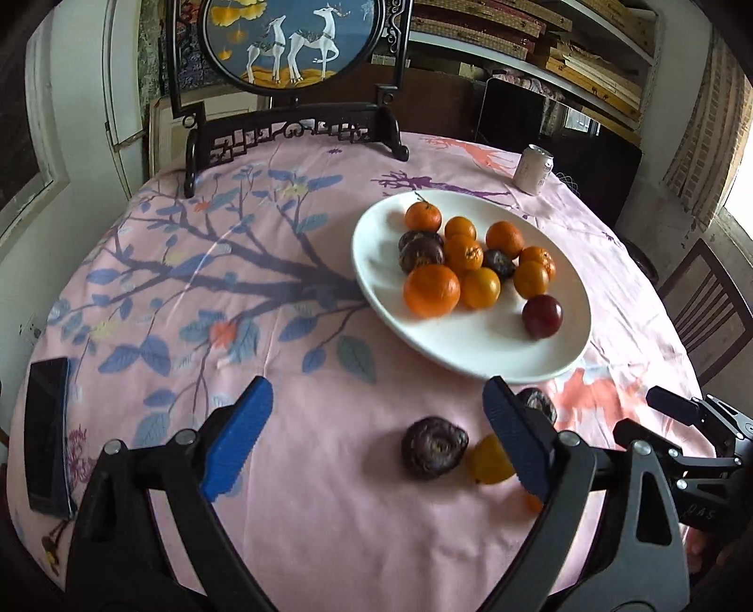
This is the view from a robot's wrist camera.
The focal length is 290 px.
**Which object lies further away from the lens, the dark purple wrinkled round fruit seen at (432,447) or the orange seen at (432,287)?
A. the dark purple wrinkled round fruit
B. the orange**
B

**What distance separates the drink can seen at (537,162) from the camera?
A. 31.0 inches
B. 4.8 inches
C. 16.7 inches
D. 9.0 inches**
C

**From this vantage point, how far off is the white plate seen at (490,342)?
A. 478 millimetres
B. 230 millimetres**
B

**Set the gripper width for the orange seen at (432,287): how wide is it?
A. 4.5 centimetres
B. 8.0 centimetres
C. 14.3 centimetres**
A

